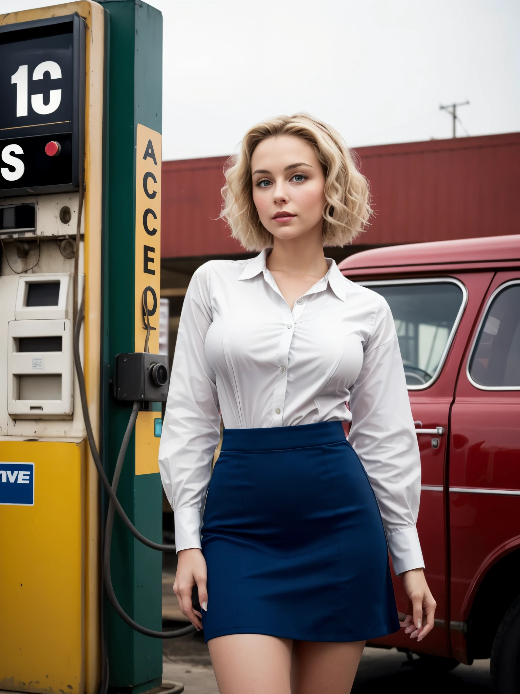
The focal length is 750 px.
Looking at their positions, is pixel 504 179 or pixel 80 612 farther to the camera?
pixel 504 179

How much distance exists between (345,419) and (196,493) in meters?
0.42

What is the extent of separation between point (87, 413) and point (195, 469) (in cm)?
162

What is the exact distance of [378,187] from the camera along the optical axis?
10586mm

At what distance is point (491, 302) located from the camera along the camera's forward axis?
334 cm

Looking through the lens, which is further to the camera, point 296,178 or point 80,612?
point 80,612

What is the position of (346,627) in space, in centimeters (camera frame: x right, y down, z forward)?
(20, 65, 174)

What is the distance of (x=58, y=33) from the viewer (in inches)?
135

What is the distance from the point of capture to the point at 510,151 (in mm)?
9992

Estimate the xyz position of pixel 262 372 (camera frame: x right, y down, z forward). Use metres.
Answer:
(0.01, 0.06, 1.79)

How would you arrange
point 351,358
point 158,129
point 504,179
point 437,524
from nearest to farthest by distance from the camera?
point 351,358
point 437,524
point 158,129
point 504,179

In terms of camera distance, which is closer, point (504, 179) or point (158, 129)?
point (158, 129)

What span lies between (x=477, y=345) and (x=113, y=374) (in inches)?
65.3

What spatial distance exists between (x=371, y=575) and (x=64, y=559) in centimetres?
195

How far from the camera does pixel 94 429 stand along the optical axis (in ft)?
11.2

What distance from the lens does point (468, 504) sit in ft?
10.0

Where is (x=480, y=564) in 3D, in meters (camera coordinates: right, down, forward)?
(0.89, 0.88, 3.03)

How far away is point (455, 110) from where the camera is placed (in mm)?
34844

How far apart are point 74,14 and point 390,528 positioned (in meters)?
2.70

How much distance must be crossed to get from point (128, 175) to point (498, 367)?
189 cm

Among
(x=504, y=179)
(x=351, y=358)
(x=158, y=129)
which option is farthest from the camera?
(x=504, y=179)

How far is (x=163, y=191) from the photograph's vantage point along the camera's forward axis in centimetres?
1187

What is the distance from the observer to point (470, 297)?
11.1 ft
